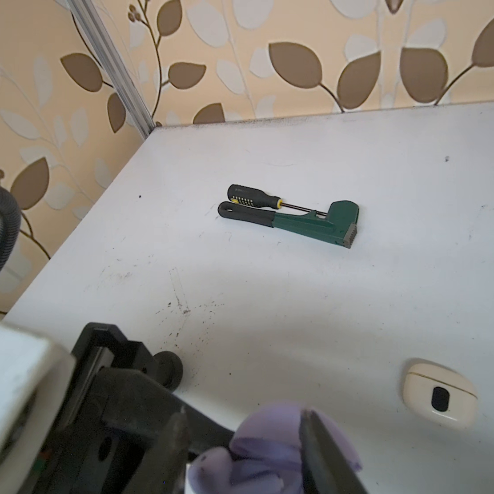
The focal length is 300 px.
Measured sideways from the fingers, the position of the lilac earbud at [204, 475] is 0.014 metres to the left.
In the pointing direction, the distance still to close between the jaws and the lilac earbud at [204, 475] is 0.005 metres.
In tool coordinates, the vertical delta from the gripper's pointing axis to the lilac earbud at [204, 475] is 0.032 metres down.
